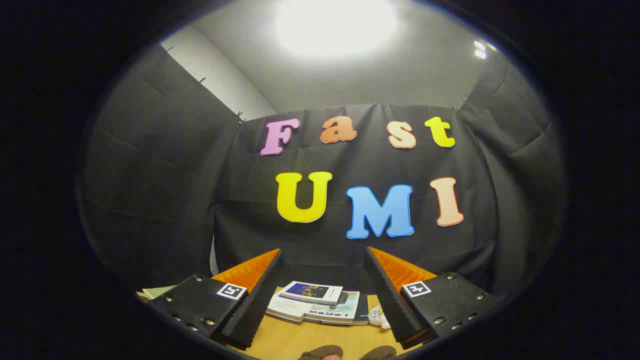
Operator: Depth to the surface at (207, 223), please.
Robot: 87.5 centimetres.
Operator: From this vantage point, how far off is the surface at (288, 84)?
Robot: 190.2 centimetres.
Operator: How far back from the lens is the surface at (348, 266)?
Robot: 73.0 centimetres.
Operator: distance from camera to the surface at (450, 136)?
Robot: 80.9 centimetres.
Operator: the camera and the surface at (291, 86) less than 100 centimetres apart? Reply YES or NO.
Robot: NO.
